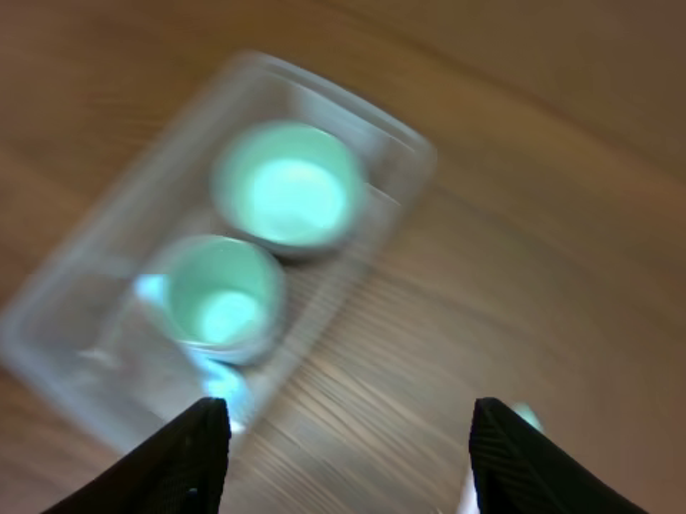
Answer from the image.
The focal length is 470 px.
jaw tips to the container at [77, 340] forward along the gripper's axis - 27.3 cm
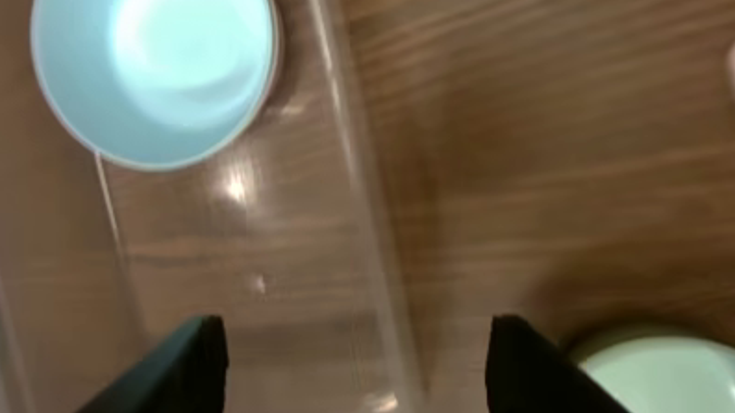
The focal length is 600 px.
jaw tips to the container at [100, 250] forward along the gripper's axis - 21.1 cm
